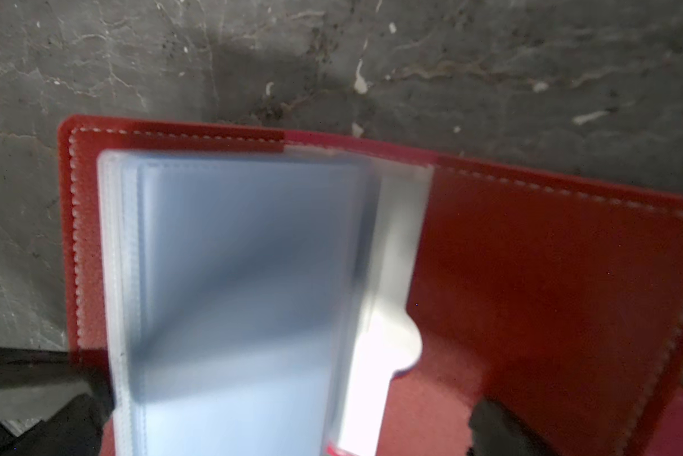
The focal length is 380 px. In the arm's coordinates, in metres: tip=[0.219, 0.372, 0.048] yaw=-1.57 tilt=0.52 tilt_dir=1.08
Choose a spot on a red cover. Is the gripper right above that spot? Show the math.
Red cover: at (567, 278)
Where the gripper would land: (300, 387)
Error right in the picture: about 0.059 m
Error up in the picture: about 0.034 m
Picture right, in the arm's axes = (cos(yaw), sin(yaw)) = (cos(-1.57), sin(-1.57)) = (0.001, -1.000)
Picture up, in the arm's axes = (-sin(yaw), cos(yaw)) = (1.000, 0.001)
Move = error right * picture right + error up * picture up = 0.059 * (0.001, -1.000) + 0.034 * (1.000, 0.001) = (0.034, -0.059) m
New position = tip + move = (0.219, 0.372) + (0.034, -0.059) = (0.253, 0.313) m
Length of the move = sqrt(0.034^2 + (-0.059)^2) = 0.068 m
Lined up (within 0.02 m)? 0.068 >= 0.02, so no
